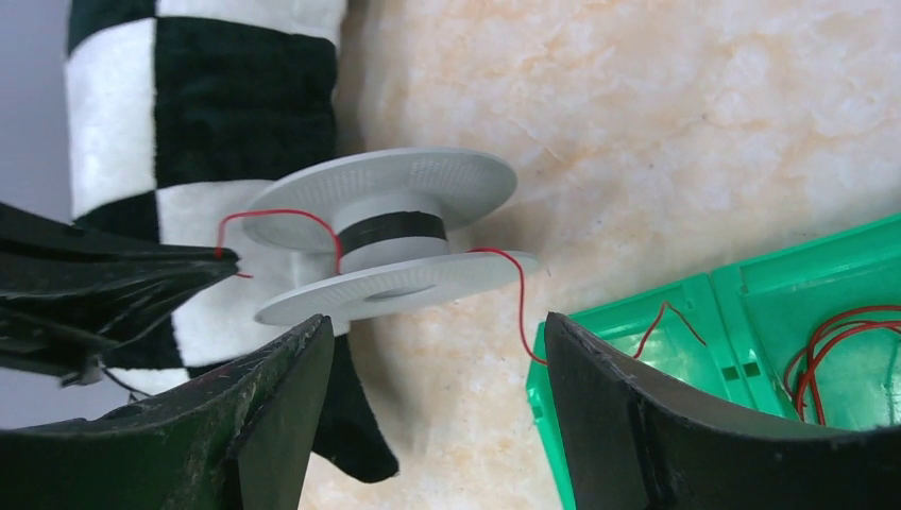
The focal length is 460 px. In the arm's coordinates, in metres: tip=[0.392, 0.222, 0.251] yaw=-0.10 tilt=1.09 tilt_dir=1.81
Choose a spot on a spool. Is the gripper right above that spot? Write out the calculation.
Spool: at (394, 181)
Where the gripper would land: (613, 318)
Error right in the picture ≈ -0.095 m
Error up in the picture ≈ 0.084 m
Picture right, in the arm's axes = (cos(yaw), sin(yaw)) = (cos(-0.10), sin(-0.10)) = (0.995, -0.100)
Picture up, in the arm's axes = (-sin(yaw), cos(yaw)) = (0.100, 0.995)
Move = error right · picture right + error up · picture up = -0.095 · (0.995, -0.100) + 0.084 · (0.100, 0.995) = (-0.086, 0.093) m
Goal = tip + move = (0.392, 0.222) + (-0.086, 0.093) = (0.306, 0.315) m
Distance to move = √((-0.086)² + 0.093²) = 0.127 m
Lined up (within 0.02 m)? 0.127 ≥ 0.02, so no
